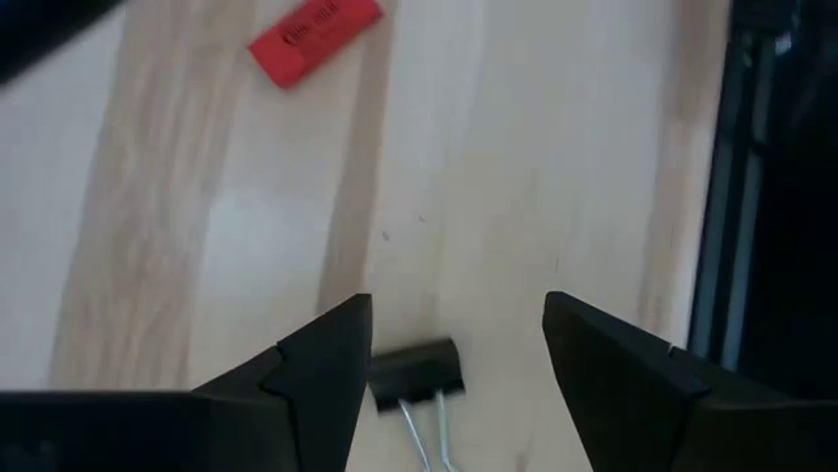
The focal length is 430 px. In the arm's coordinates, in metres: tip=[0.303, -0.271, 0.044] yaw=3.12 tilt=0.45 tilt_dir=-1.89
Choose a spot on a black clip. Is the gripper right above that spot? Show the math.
Black clip: at (417, 374)
Where the gripper would land: (432, 302)
Error right in the picture ~ -0.005 m
Error up in the picture ~ -0.025 m
Picture right, in the arm's axes = (cos(yaw), sin(yaw)) = (cos(3.12), sin(3.12)) = (-1.000, 0.022)
Picture up, in the arm's axes = (-sin(yaw), cos(yaw)) = (-0.022, -1.000)
Move = error right * picture right + error up * picture up = -0.005 * (-1.000, 0.022) + (-0.025) * (-0.022, -1.000) = (0.006, 0.025) m
Target = tip + move = (0.303, -0.271) + (0.006, 0.025) = (0.309, -0.246) m
Distance to move = sqrt(0.006**2 + 0.025**2) = 0.026 m
Lined up (within 0.02 m)? 0.026 >= 0.02, so no
